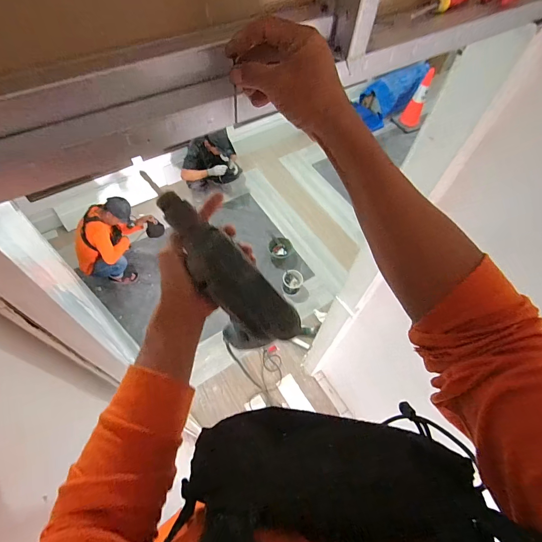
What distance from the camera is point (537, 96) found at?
676 mm

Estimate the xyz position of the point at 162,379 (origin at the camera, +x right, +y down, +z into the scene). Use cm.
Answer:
(-11.2, 11.1, 34.5)

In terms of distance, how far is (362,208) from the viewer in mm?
325

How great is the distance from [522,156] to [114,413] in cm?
93.5

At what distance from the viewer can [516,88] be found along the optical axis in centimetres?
70.4

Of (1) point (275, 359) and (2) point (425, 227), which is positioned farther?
(1) point (275, 359)

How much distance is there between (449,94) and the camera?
2.440ft

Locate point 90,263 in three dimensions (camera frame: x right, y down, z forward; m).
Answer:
(-1.365, -0.061, 2.481)

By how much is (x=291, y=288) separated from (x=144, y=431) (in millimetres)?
2502

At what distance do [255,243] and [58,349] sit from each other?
2463 mm

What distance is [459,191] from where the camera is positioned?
3.074 ft

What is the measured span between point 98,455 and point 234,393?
2.26 m

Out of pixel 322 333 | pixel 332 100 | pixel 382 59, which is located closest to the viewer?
pixel 332 100

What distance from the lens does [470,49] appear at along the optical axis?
0.66m

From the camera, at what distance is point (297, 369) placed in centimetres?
253.9

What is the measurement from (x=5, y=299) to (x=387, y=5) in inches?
25.64

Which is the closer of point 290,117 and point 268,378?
point 290,117

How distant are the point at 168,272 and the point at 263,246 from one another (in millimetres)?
2612

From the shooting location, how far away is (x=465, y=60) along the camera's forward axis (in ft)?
2.22

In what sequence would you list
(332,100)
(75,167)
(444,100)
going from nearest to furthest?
(332,100) → (75,167) → (444,100)

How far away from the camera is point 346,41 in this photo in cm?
39.7

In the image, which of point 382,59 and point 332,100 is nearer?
point 332,100

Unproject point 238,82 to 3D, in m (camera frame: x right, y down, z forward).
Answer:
(-0.035, -0.199, 0.341)
